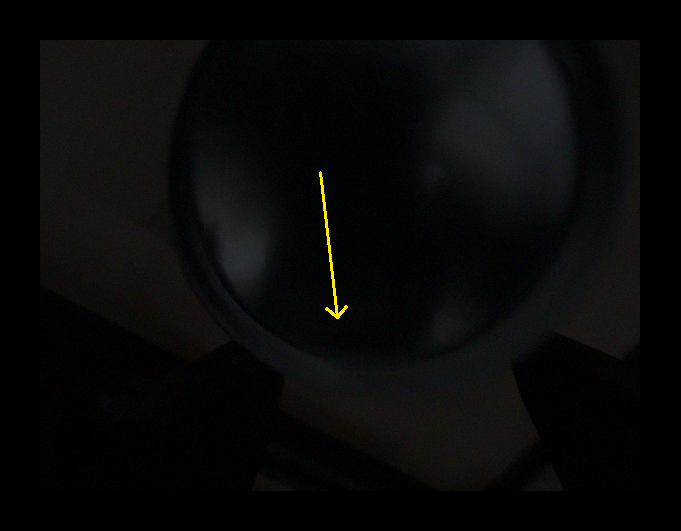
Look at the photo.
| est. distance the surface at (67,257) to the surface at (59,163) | 3.4 cm |
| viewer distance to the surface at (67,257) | 15.6 cm |
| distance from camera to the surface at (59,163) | 14.5 cm |
